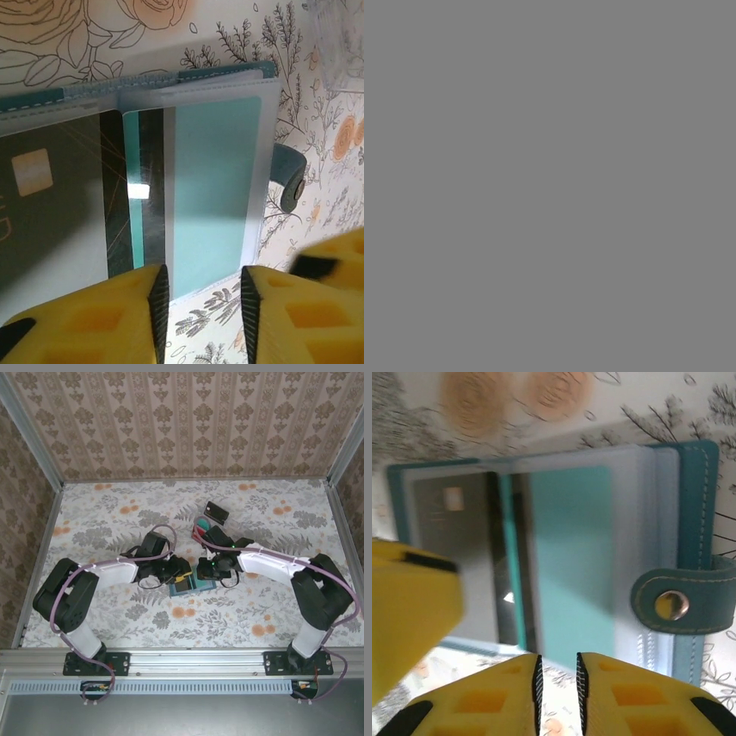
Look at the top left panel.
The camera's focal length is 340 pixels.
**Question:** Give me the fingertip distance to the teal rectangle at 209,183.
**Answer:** approximately 4.2 cm

